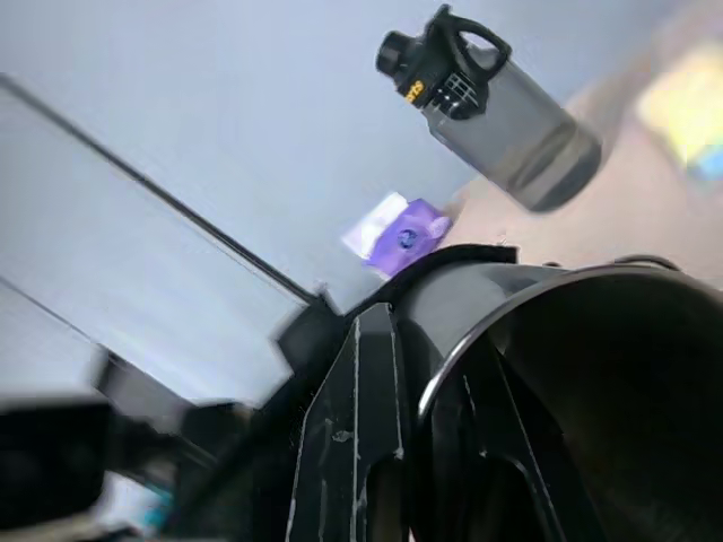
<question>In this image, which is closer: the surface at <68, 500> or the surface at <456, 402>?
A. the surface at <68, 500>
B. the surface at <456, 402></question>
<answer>B</answer>
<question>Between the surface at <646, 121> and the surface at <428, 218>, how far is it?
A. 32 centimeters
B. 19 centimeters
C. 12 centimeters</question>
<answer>A</answer>
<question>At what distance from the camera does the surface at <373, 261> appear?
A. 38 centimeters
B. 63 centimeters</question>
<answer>B</answer>
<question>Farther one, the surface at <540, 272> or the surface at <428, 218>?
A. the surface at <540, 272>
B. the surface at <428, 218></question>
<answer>B</answer>
